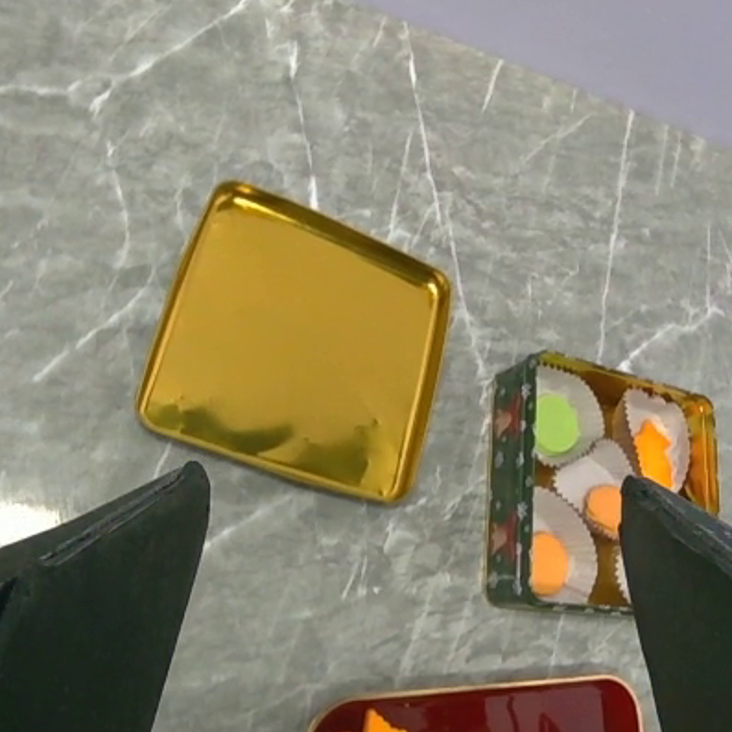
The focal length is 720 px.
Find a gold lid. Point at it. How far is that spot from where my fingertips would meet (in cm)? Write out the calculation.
Where the fingertips would meet: at (411, 489), depth: about 14.9 cm
Gold lid: at (297, 353), depth: about 46.4 cm
Ahead = object depth - fingertip depth = 46.4 - 14.9 = 31.5 cm
Right of the fingertips: about -8.5 cm
Down from the fingertips: about -5.0 cm
Straight-line distance = sqrt(ahead^2 + right^2 + down^2) = sqrt(31.5^2 + (-8.5)^2 + (-5.0)^2) = 33.0 cm
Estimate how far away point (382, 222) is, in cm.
52.4
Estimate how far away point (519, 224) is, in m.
0.585
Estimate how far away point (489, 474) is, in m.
0.509
